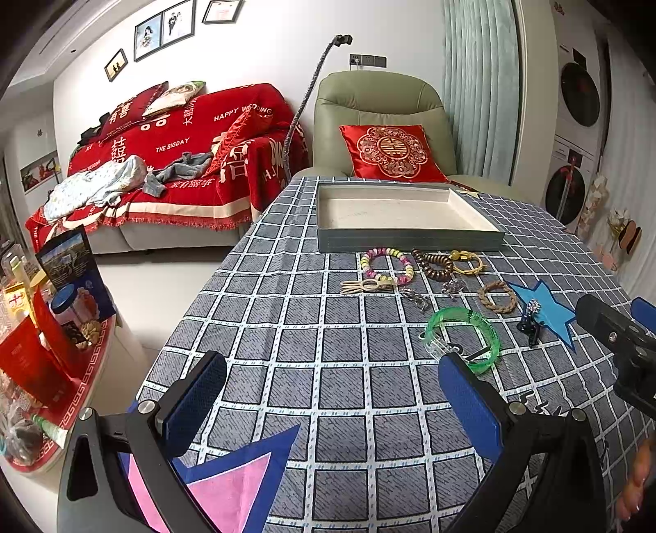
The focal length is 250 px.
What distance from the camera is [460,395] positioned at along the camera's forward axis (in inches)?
3.21

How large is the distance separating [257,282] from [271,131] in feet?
4.27

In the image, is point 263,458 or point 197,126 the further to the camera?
point 197,126

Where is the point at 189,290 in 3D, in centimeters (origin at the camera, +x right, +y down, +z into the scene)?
(-70.8, 5.0, 112.4)

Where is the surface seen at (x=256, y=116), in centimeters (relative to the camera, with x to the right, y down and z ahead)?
(-35.0, -76.6, 96.4)

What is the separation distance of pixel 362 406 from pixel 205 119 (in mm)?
1814

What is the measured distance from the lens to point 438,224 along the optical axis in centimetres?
40.0

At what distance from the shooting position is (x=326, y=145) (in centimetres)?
112.7

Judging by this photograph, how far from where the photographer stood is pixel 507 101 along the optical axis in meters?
0.75

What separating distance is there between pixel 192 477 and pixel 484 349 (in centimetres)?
26.6

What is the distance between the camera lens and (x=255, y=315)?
9.74 inches

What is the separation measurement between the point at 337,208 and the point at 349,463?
40.0cm

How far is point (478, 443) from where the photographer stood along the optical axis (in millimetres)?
62

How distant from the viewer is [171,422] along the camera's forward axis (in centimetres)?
5.8

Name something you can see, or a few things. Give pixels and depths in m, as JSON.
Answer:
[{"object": "red throw", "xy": [181, 130], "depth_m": 1.291}]

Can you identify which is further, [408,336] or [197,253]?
[197,253]

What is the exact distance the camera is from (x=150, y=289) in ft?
3.67

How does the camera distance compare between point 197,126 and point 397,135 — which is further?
point 197,126
